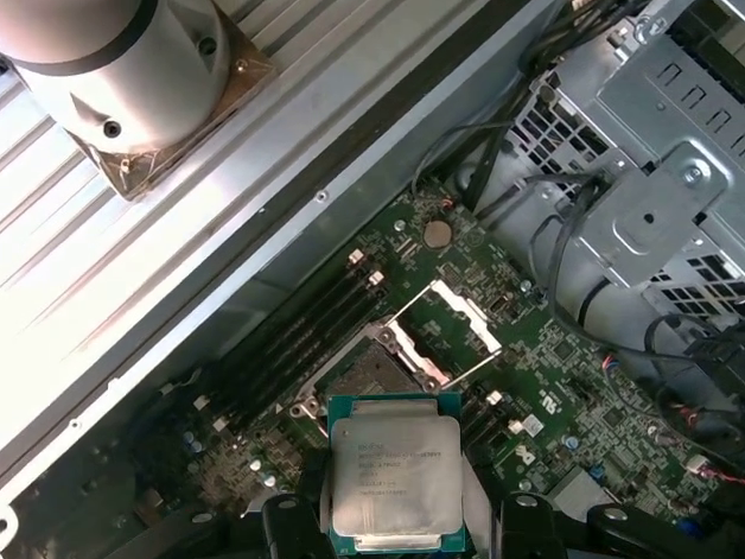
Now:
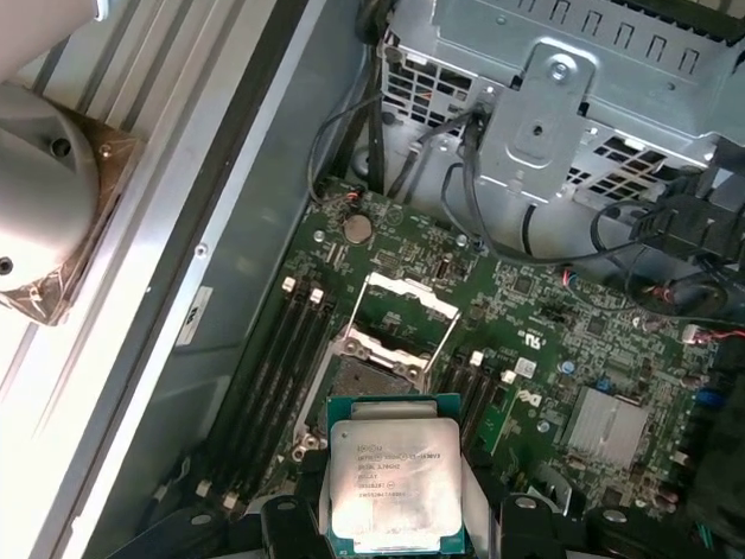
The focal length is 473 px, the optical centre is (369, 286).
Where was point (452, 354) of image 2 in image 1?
[472, 383]
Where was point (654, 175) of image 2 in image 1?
[734, 305]
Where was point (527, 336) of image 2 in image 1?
[546, 398]
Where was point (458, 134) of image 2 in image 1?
[565, 189]
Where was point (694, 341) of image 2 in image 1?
[698, 471]
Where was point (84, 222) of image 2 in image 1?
[196, 121]
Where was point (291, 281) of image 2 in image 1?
[359, 255]
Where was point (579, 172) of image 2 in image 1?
[661, 272]
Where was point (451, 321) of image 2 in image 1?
[489, 354]
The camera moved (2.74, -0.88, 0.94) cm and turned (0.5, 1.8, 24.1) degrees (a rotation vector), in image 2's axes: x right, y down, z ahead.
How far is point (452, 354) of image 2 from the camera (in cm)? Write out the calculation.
In image 1: (472, 383)
Lens distortion: small
With the camera's turn undone = (472, 383) rotated by (-0.5, -1.8, -24.1) degrees = (488, 339)
Parallax in x = 488 - 452 = 36 px
Pixels from centre = 488 - 369 = 119 px
Depth = (focal length * move right - pixels from centre * move ahead) / parallax = (473 * 2.74 - 119 * 0.94) / 36 = (1296.02 - 111.86) / 36 = 1184.16 / 36 = 32.9 cm
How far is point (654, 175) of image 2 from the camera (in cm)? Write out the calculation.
In image 1: (734, 305)
Lens distortion: small
With the camera's turn undone = (734, 305) rotated by (-0.5, -1.8, -24.1) degrees = (688, 164)
Parallax in x = 688 - 654 = 34 px
Pixels from centre = 688 - 369 = 319 px
Depth = (focal length * move right - pixels from centre * move ahead) / parallax = (473 * 2.74 - 319 * 0.94) / 34 = (1296.02 - 299.86) / 34 = 996.16 / 34 = 29.3 cm
